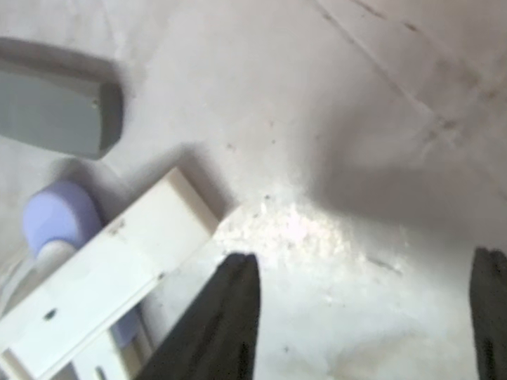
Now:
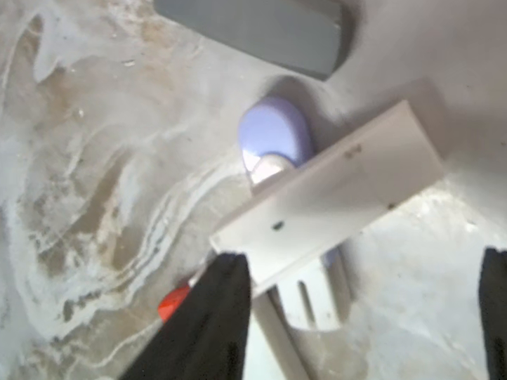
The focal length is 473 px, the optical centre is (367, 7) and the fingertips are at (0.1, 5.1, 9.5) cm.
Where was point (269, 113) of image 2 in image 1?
[48, 200]
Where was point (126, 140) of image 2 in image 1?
out of view
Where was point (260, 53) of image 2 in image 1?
[33, 140]
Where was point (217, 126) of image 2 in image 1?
[16, 217]
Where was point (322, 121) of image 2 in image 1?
[110, 198]
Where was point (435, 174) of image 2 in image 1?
[200, 238]
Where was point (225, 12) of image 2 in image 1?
out of view
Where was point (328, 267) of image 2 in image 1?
[122, 348]
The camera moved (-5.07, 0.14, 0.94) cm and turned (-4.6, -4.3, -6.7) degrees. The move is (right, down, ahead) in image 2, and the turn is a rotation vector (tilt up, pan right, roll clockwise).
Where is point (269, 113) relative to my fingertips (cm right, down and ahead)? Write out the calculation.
Match in image 1: (48, 200)
Lens distortion: small
Without the rotation = (48, 200) rotated by (4.6, 4.3, 6.7) degrees = (88, 116)
Disparity in x = 88 - 269 = -181 px
Pixels from centre = 88 - 367 = -279 px
Depth = (focal length * move right - pixels from centre * move ahead) / disparity = (473 * (-5.07) - (-279) * 0.94) / (-181) = (-2398.11 - (-262.26)) / (-181) = -2135.85 / (-181) = 11.8 cm
Right of the camera ~ -2.4 cm
Down from the camera ~ 2.5 cm
From the fingertips = (right, down, depth) - fingertips = (-2.4, 2.5, 11.8) - (0.1, 5.1, 9.5) = (-2.5, -2.6, 2.3) cm
If I closed now, would that point be between the fingertips? no
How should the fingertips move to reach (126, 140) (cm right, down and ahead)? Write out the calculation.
Match in image 1: out of view, so can't triangulate
Depth ~ 14.7 cm
Right of the camera ~ -7.5 cm
Down from the camera ~ 3.8 cm
From the fingertips = (right, down, depth) - fingertips = (-7.5, 3.8, 14.7) - (0.1, 5.1, 9.5) = (-7.6, -1.3, 5.2) cm
If I closed now, would that point be between the fingertips? no
